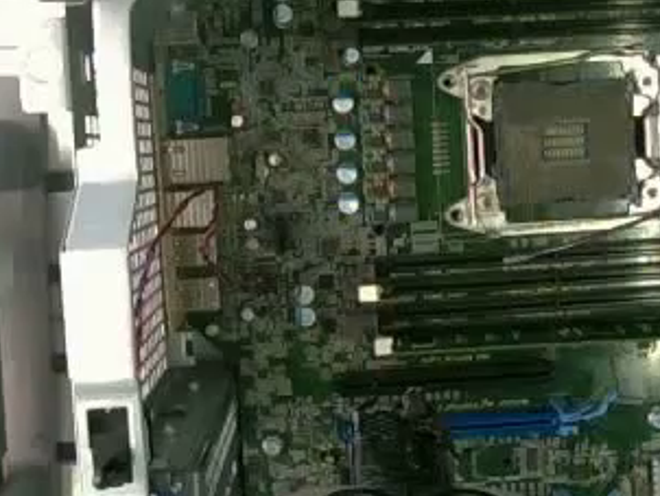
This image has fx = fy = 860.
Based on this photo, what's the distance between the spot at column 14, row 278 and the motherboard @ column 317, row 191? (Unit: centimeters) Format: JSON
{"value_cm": 13.8}
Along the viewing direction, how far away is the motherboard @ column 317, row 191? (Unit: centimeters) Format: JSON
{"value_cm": 35.8}
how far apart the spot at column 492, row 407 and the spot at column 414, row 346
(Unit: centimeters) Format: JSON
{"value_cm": 4.7}
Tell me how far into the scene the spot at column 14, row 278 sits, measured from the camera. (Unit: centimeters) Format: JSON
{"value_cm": 37.9}
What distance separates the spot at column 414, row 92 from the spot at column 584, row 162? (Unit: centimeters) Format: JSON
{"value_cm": 7.7}
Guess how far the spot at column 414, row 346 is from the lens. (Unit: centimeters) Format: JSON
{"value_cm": 35.3}
